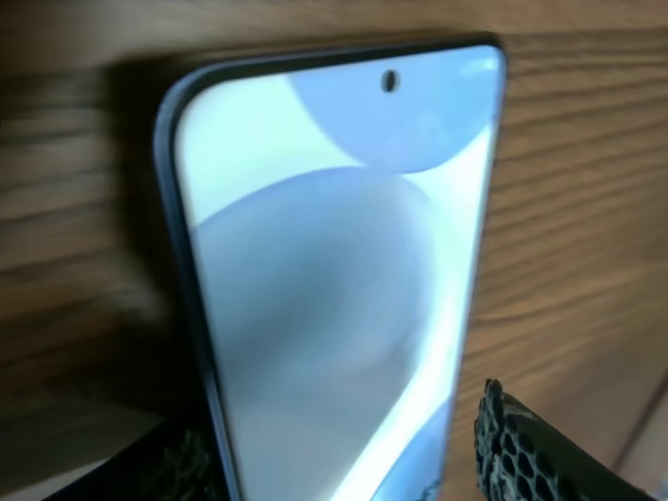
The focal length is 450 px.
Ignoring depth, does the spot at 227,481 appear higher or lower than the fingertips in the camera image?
lower

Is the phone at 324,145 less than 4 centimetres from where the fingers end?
no

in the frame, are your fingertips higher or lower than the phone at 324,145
lower

